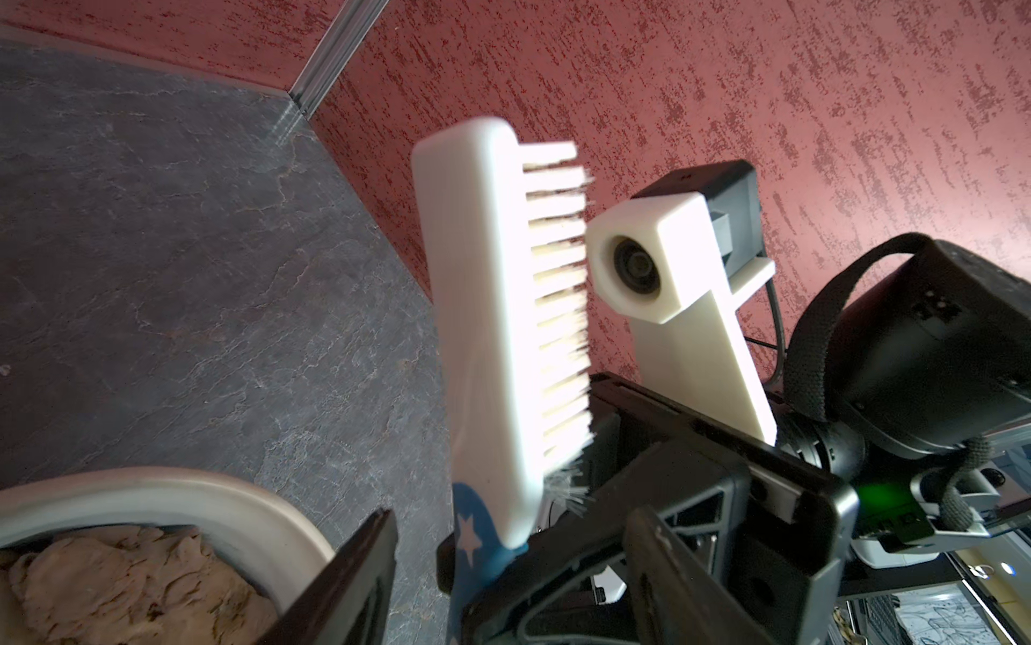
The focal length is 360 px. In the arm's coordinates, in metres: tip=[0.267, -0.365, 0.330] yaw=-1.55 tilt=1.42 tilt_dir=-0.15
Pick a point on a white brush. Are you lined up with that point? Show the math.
White brush: at (502, 205)
Where the gripper would land if lowered straight down: (512, 525)
Offset right in the picture ≈ -0.054 m
Offset up in the picture ≈ 0.029 m
Picture right, in the arm's axes = (cos(yaw), sin(yaw)) = (cos(-1.55), sin(-1.55)) = (0.021, -1.000)
Picture up, in the arm's axes = (-sin(yaw), cos(yaw)) = (1.000, 0.021)
Move = offset right × picture right + offset up × picture up = -0.054 × (0.021, -1.000) + 0.029 × (1.000, 0.021) = (0.028, 0.055) m
Target = tip + move = (0.267, -0.365) + (0.028, 0.055) = (0.295, -0.310) m
Distance to move = √(0.028² + 0.055²) = 0.062 m
Lined up (within 0.02 m)? 0.062 ≥ 0.02, so no
